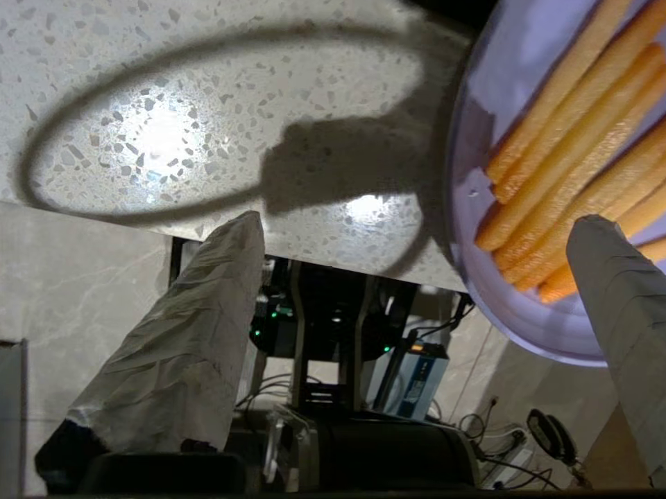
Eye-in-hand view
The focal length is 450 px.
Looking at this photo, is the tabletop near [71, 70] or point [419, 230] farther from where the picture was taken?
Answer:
point [419, 230]
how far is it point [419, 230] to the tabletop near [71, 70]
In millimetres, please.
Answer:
138
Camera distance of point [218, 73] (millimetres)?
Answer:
160
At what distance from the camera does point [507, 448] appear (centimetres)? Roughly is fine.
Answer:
152
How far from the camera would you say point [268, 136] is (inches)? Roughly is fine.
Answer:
7
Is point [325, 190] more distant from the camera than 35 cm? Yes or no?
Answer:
no
